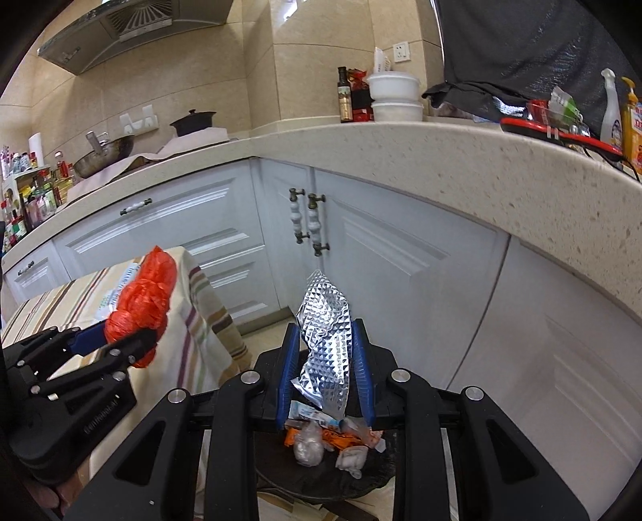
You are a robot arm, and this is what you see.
From the camera, how far is the silver foil wrapper at (325, 341) (mm)?
110
what is distance of the point at (452, 195) to the camera
Report lengths in mm.
151
Between the point at (115, 322) and the point at (285, 177), what's closest to the camera?
point at (115, 322)
Guess how far the point at (413, 82) is from the lens. Report lengths in mm.
569
For this image, determine the depth of the point at (478, 286). Report lengths in mm.
187
